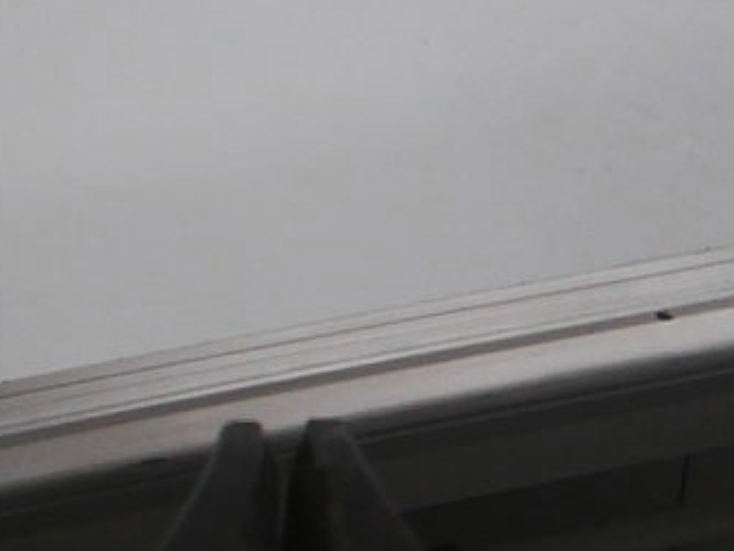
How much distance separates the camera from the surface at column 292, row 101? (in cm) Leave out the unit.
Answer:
19.9
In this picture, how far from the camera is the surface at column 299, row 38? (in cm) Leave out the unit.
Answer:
20.0
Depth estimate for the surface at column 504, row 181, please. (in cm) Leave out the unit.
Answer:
20.2
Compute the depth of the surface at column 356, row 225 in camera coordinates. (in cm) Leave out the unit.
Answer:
19.8
